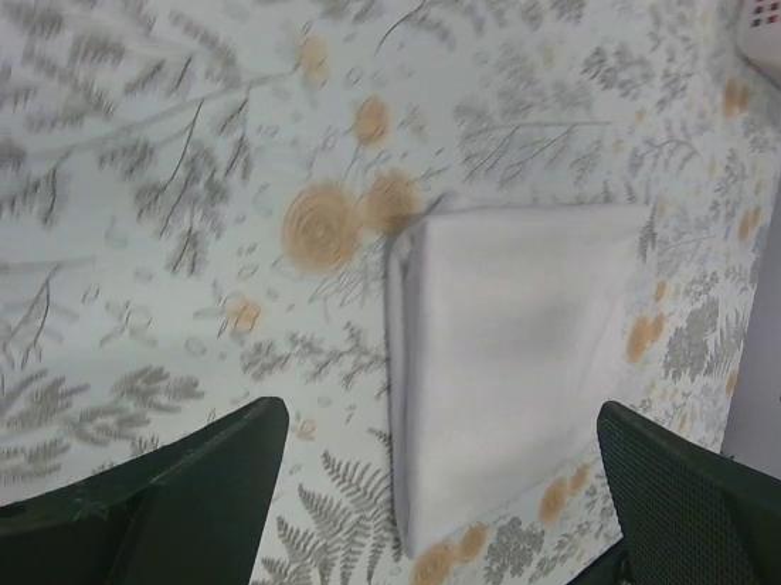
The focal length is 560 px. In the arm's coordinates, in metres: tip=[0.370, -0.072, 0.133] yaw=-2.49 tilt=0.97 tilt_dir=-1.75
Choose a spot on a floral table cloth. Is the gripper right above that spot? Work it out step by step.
Floral table cloth: at (216, 162)
Where the gripper would land: (227, 332)
Offset right in the picture: about 0.001 m
Offset up in the picture: about 0.066 m
Picture right, in the arm's axes = (cos(yaw), sin(yaw)) = (cos(-2.49), sin(-2.49)) = (-0.795, -0.606)
Picture up, in the arm's axes = (-sin(yaw), cos(yaw)) = (0.606, -0.795)
Move = offset right * picture right + offset up * picture up = 0.001 * (-0.795, -0.606) + 0.066 * (0.606, -0.795) = (0.039, -0.053) m
New position = tip + move = (0.370, -0.072) + (0.039, -0.053) = (0.409, -0.125) m
Length of the move = sqrt(0.039^2 + (-0.053)^2) = 0.066 m
Lined up (within 0.02 m)? 0.066 >= 0.02, so no
